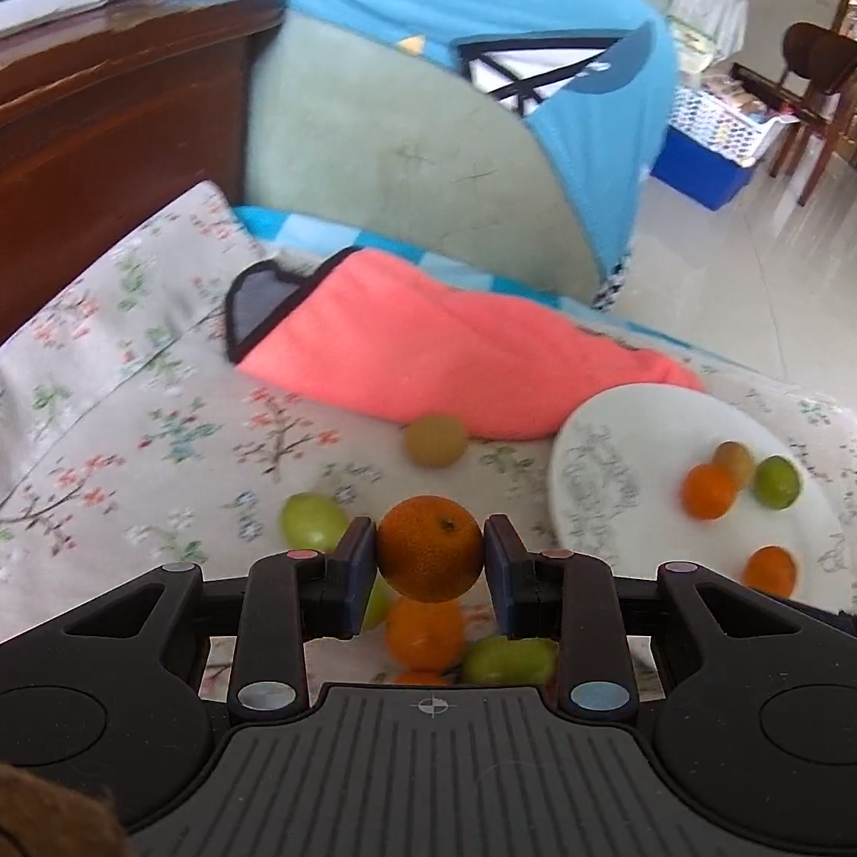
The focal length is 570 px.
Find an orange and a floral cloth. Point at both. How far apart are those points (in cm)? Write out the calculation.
Orange: pixel (427, 542), depth ≈ 13.7 cm
Floral cloth: pixel (106, 449), depth ≈ 24.9 cm
Difference across the image ≈ 16.2 cm
Depth difference = 24.9 − 13.7 = 11.2 cm
Straight-line distance = √(difference across the image² + depth difference²) = √(16.2² + 11.2²) = 19.7 cm
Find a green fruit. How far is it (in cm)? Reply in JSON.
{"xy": [775, 484], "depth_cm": 29.1}
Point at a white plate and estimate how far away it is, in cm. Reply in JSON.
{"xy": [626, 449], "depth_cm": 30.9}
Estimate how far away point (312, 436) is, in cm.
28.2
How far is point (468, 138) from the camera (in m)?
0.380
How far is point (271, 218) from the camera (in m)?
0.415
